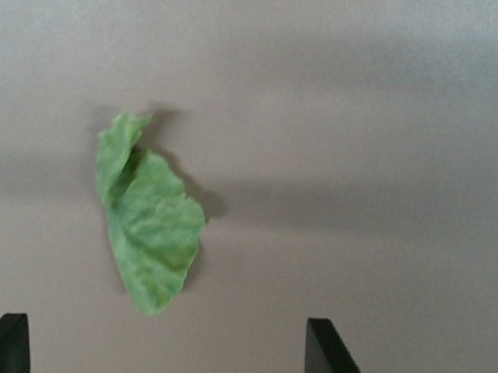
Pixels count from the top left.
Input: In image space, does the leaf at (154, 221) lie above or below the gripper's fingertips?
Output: In the picture, the leaf at (154, 221) is above the gripper's fingertips.
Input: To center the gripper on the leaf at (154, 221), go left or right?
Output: It's left for the leaf at (154, 221).
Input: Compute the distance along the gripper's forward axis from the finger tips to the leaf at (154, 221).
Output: About 150 millimetres, forward only.
